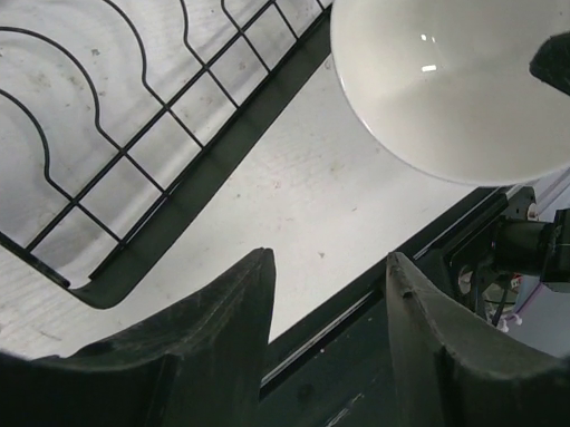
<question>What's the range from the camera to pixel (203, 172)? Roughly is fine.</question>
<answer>30 cm.</answer>
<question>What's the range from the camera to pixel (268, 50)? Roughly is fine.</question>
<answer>35 cm.</answer>
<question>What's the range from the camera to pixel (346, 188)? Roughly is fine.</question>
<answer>40 cm.</answer>
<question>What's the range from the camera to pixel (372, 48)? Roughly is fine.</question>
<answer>21 cm.</answer>
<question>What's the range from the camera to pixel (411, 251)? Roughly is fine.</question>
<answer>46 cm.</answer>
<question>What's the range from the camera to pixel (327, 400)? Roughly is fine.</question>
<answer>40 cm.</answer>
